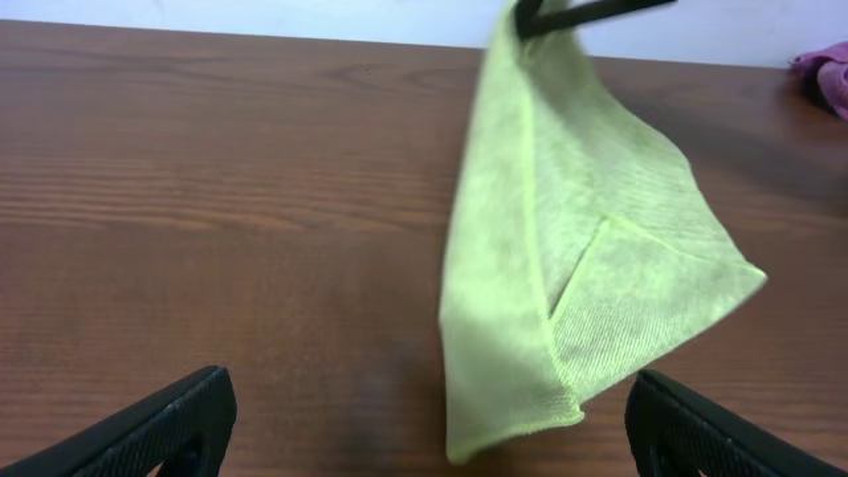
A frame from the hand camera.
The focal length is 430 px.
(1) depth from camera for the cloth located at (596, 265)
I need it in cm. Round it. Just the number.
Solution: 30
(2) how much do we shift the wrist sideways to center the fingers on the cloth located at (596, 265)
I need it in cm. Round it.
Solution: right 12
